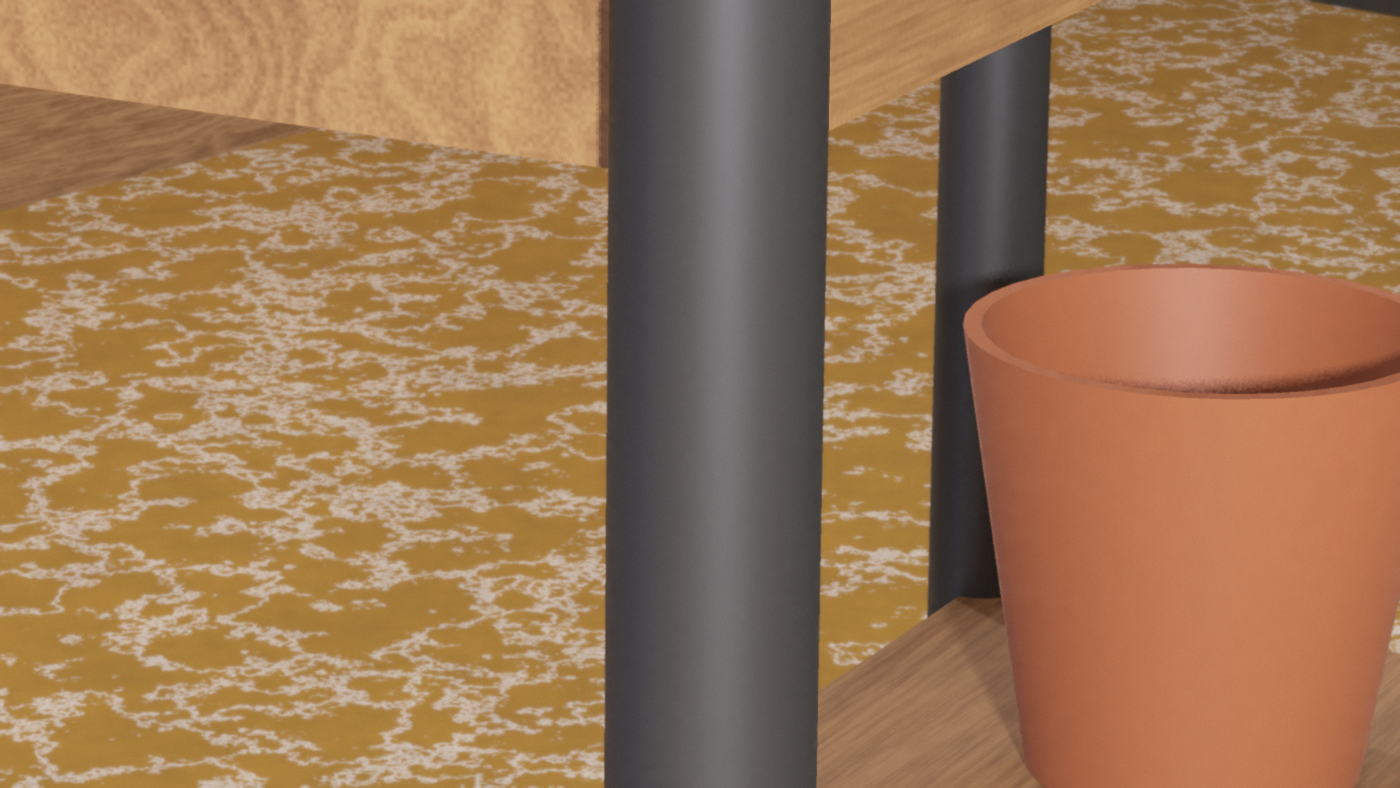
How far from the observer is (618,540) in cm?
50.3

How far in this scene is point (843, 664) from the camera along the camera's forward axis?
11.906ft

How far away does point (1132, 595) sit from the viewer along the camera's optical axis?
89.0 cm

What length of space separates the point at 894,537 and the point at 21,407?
2.348 ft

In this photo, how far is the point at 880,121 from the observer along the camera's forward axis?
5064 mm

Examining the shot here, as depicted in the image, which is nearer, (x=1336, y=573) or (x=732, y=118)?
(x=732, y=118)

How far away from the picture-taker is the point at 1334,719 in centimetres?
90.6

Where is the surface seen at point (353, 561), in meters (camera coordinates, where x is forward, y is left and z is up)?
(3.823, 0.241, -0.117)

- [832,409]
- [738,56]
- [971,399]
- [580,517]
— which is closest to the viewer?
[738,56]

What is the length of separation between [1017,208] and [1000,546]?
0.328ft

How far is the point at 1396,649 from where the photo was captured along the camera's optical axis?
367.0 cm

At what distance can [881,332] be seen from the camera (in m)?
4.390

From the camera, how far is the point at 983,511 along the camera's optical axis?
1009mm

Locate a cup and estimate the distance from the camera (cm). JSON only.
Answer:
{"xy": [1192, 519], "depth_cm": 88.1}

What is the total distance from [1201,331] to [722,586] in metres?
0.458

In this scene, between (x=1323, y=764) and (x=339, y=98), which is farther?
(x=1323, y=764)

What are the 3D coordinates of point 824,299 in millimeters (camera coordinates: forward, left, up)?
(499, -11, 9)

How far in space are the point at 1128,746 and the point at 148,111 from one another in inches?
156.86
